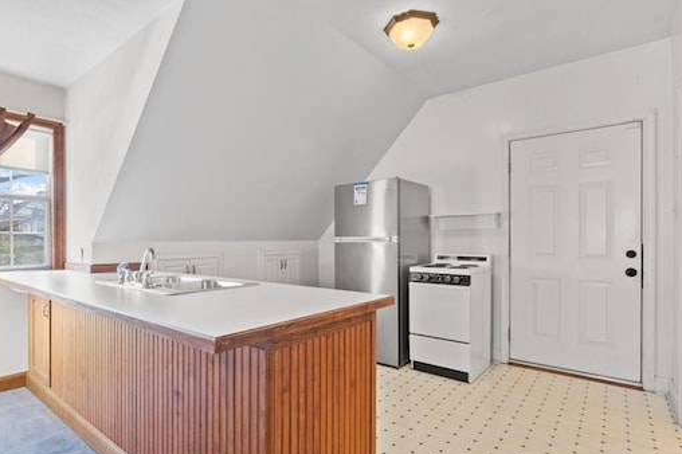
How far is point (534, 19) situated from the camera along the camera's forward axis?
2759 mm

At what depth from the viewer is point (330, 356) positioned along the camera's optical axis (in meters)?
1.45

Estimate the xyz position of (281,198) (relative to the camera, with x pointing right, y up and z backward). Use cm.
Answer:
(-61, 29, -393)

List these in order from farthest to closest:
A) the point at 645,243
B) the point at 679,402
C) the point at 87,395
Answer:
the point at 645,243, the point at 679,402, the point at 87,395

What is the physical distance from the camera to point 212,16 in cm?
221

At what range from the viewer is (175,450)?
1501mm

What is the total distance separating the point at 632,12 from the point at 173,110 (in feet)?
9.90

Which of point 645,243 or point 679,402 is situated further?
point 645,243

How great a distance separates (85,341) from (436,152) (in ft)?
11.1

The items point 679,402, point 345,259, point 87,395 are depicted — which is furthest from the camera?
point 345,259

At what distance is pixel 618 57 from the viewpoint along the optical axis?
127 inches

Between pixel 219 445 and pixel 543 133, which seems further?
pixel 543 133

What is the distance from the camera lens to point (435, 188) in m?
4.03

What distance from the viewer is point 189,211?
10.8ft

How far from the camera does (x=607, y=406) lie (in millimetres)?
2743

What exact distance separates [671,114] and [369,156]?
2381 mm

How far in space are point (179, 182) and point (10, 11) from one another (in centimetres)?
135

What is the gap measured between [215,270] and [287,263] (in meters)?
1.02

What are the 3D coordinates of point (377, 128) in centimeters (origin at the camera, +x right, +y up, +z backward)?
(35, 97, -398)

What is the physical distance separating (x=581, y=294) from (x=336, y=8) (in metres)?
2.85

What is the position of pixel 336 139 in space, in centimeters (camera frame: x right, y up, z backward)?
(-6, 83, -377)

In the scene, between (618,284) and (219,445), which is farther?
(618,284)

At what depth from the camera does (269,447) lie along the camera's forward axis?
119 centimetres
